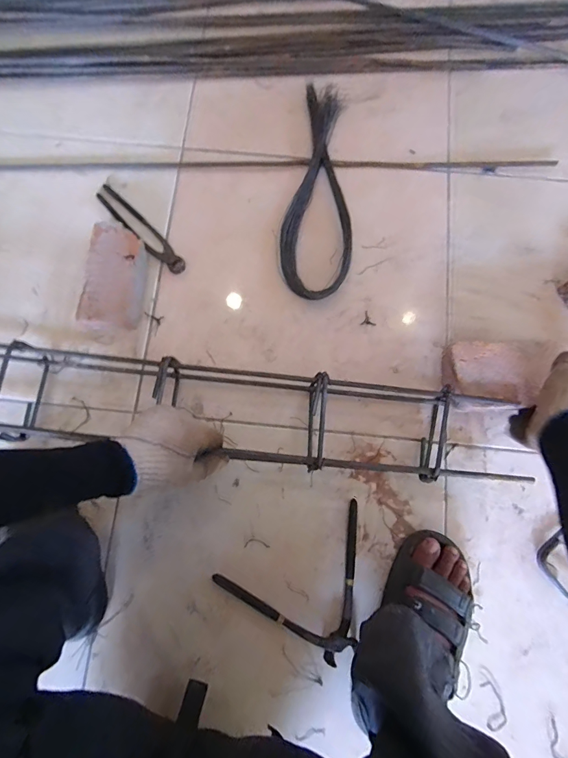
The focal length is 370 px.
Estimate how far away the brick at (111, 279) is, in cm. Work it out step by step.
Edges: (122, 226), (101, 335)
Real size ≈ 18.4 cm
Size in the image = sqrt((122 - 101)^2 + (335 - 226)^2) = 111 px
Depth = focal length * real size / size in the image = 370 * 18.4 / 111 = 61.3 cm
